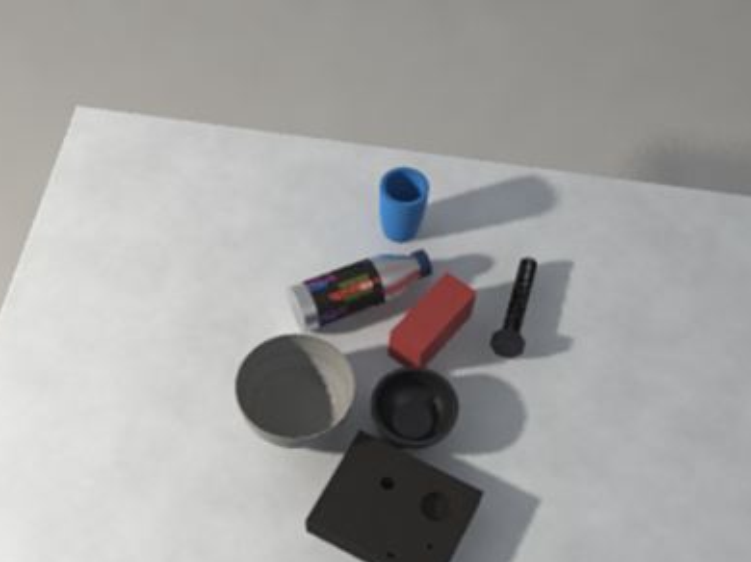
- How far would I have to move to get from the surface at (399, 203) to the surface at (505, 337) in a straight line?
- 18.2 cm
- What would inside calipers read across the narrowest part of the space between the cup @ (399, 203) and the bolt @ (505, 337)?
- 11.7 cm
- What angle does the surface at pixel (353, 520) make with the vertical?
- 90 degrees
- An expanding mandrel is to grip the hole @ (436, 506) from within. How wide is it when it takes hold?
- 3.1 cm
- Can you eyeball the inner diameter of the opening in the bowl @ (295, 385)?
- 11.6 cm
